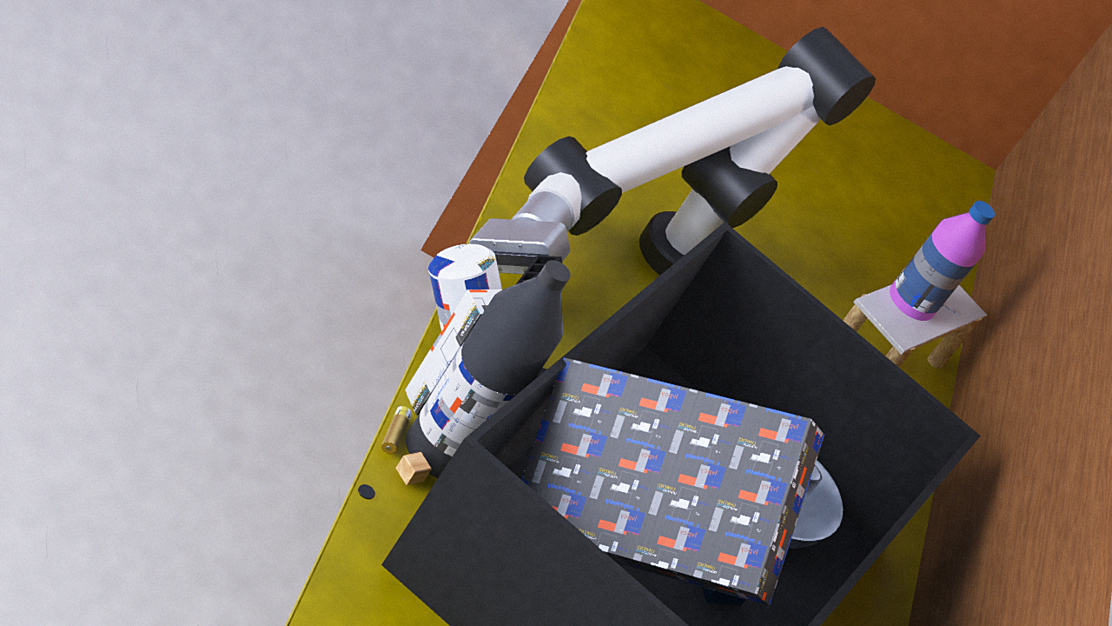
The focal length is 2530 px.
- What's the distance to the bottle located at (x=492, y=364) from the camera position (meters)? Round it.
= 2.8
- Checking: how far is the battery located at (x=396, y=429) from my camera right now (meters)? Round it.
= 2.9
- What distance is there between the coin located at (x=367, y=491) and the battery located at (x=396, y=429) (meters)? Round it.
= 0.1
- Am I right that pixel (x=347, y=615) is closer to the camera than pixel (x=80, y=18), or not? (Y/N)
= Y
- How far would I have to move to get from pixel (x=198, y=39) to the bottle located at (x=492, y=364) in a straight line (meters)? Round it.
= 1.7
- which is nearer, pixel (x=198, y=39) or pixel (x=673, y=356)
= pixel (x=673, y=356)
